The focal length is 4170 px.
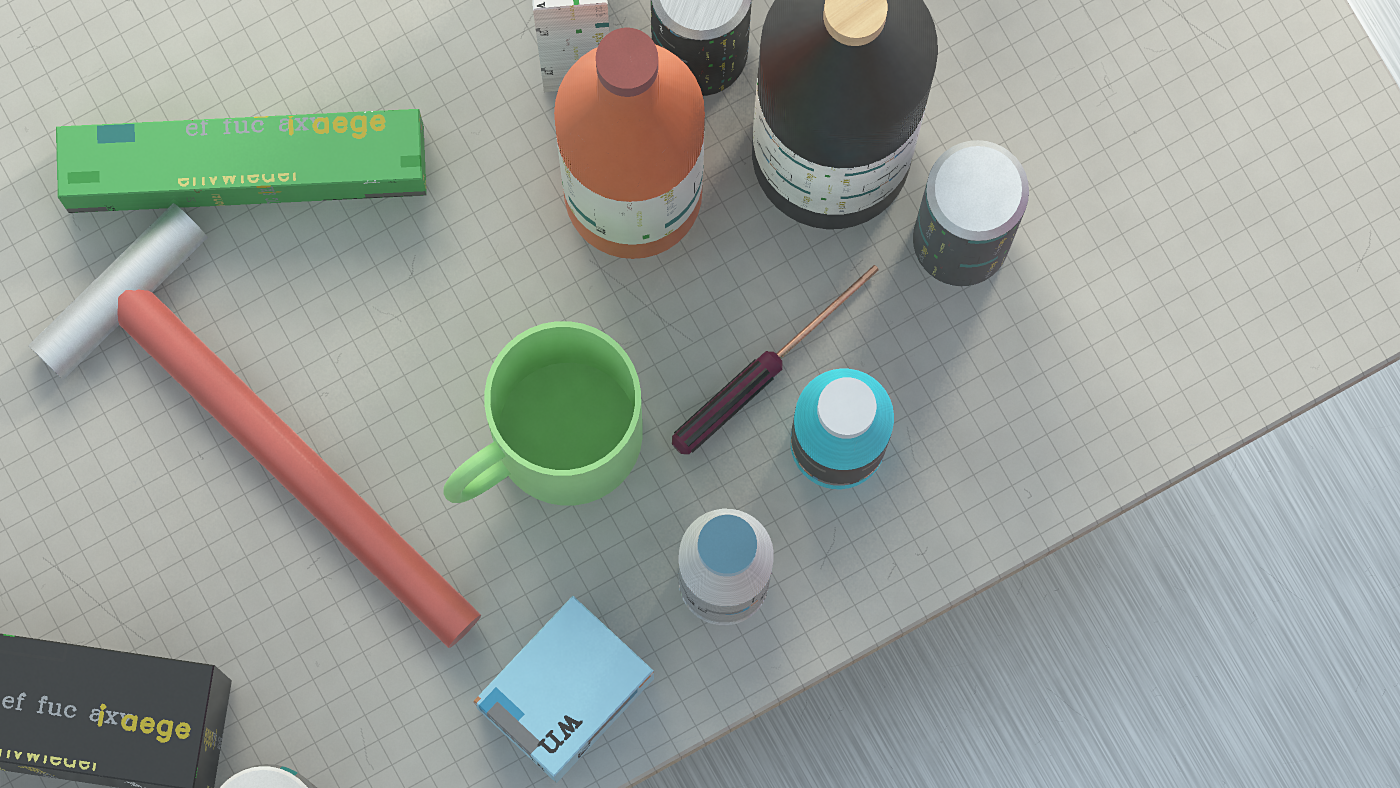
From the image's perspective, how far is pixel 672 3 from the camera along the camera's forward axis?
216.4 cm

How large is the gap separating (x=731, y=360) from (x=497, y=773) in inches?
10.14

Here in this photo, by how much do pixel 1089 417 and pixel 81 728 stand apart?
567 mm

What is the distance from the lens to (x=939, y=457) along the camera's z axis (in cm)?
226.1

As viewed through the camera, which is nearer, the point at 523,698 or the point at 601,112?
the point at 601,112

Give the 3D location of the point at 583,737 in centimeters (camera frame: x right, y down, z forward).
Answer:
(-6.1, 18.0, 218.7)

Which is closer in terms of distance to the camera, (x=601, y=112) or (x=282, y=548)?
(x=601, y=112)

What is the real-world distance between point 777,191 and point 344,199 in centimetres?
24.0

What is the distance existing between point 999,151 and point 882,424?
15.4cm

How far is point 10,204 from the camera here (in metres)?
2.28

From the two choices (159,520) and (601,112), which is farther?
(159,520)

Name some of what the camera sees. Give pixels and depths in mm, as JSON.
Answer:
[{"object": "box", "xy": [564, 689], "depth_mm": 2191}]

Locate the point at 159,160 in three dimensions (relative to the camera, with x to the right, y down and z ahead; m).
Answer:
(-0.291, -0.126, 2.242)

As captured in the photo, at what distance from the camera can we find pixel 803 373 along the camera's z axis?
2268mm

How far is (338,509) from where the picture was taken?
2.23m

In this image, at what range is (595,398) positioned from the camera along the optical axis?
226.1 cm

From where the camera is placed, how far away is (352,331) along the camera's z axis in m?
2.27

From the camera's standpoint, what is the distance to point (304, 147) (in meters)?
2.24
